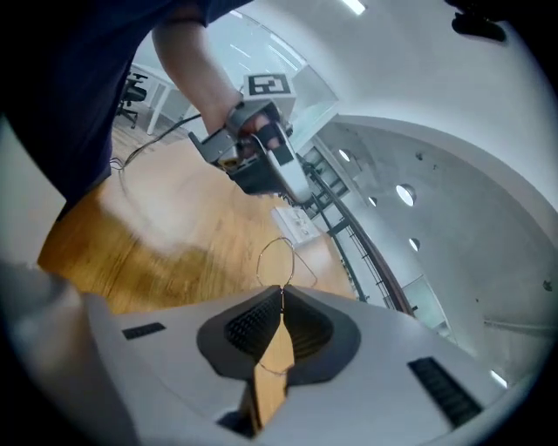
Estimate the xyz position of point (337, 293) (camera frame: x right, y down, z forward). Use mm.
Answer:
(241, 310, 500)

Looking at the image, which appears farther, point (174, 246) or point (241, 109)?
point (174, 246)

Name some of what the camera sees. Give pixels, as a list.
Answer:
- glasses (277, 260)

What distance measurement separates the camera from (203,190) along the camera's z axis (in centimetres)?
32.8

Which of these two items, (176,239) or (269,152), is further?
(176,239)

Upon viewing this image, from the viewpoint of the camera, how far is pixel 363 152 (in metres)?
4.46

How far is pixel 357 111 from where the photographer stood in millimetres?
1628

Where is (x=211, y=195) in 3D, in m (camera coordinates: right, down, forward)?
(-0.197, -0.074, 0.340)

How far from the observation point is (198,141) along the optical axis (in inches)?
5.60

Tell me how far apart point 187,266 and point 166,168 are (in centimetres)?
26.7

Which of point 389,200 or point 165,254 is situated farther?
point 389,200

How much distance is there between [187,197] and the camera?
10.87 inches

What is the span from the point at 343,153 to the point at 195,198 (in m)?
5.13

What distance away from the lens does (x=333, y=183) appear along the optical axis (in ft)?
21.48

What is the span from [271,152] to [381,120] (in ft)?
6.88

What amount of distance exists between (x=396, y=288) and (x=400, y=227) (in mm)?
6529

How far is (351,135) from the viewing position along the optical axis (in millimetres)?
4226

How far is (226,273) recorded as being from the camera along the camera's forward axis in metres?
0.24
